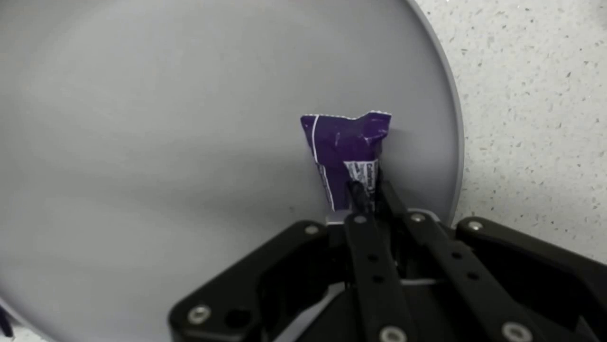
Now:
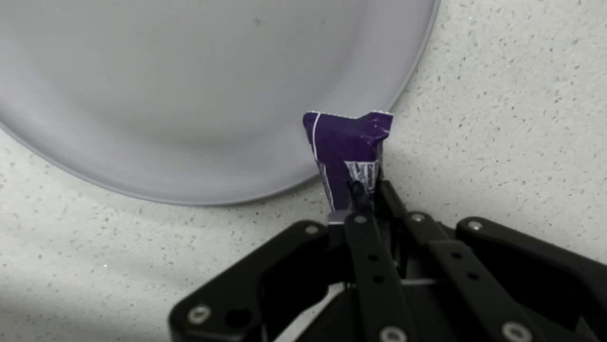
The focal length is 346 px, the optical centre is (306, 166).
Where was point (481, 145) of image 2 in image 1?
hidden
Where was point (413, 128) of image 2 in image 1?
hidden
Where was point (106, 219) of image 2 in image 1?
out of view
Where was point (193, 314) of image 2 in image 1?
on the gripper
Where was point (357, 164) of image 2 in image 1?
moved
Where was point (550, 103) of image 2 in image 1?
[589, 210]
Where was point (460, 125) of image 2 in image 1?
hidden
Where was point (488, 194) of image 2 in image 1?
hidden
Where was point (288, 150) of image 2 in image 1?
hidden
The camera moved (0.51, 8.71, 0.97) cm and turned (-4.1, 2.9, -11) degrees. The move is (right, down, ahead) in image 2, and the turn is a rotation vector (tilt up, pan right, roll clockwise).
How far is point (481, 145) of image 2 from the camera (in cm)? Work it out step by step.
In image 1: hidden, so can't triangulate
Depth by eye ≈ 23.6 cm
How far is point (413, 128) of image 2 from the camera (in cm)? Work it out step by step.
In image 1: hidden, so can't triangulate
Depth by eye ≈ 22.7 cm
